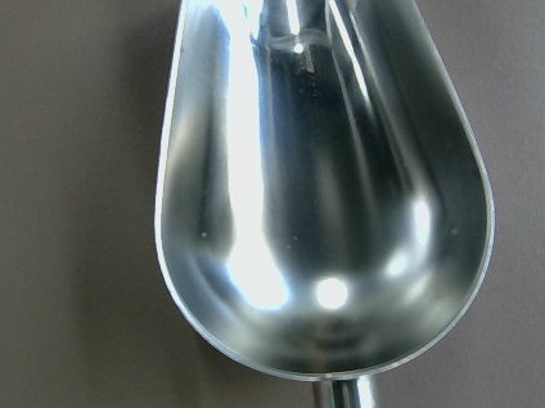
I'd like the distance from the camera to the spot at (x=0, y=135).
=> 22 cm
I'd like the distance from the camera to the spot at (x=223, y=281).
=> 18 cm
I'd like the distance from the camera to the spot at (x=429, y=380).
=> 20 cm
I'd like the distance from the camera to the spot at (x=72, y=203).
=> 22 cm
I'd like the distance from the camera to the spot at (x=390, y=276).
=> 18 cm
